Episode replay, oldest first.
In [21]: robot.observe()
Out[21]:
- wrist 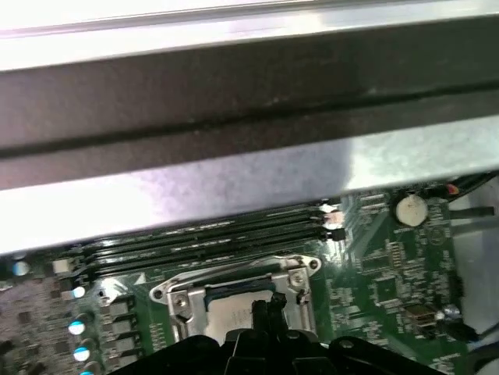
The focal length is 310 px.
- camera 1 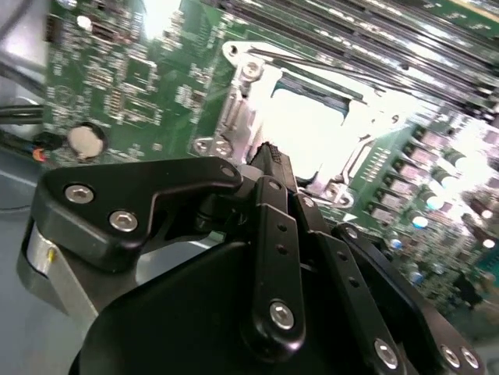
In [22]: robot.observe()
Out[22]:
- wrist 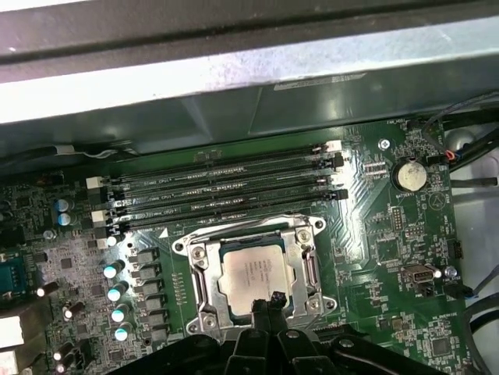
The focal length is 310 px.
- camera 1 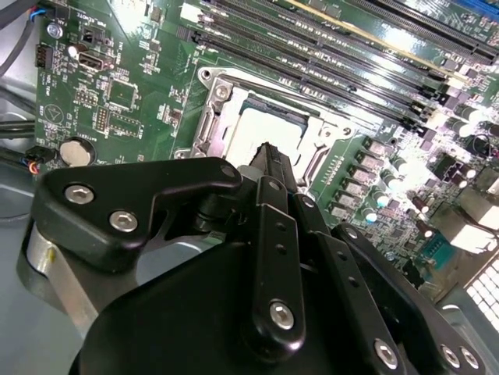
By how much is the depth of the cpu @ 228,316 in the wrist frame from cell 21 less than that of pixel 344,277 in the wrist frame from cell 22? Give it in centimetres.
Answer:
3.4 centimeters.
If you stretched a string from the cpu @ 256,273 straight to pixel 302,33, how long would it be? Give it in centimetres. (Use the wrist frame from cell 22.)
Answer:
Roughly 16.7 centimeters.
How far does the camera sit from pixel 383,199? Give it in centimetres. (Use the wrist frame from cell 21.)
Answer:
Roughly 19.7 centimeters.
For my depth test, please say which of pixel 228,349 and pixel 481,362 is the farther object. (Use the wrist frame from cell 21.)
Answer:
Pixel 481,362.
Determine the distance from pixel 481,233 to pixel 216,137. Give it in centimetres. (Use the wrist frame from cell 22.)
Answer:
Roughly 21.0 centimeters.
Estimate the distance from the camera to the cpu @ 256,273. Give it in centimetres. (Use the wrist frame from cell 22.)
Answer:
Roughly 20.2 centimeters.
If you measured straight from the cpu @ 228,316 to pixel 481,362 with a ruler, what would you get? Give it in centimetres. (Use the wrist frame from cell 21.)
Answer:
Roughly 18.2 centimeters.
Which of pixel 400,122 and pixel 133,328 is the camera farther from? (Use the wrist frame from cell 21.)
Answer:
Pixel 133,328.
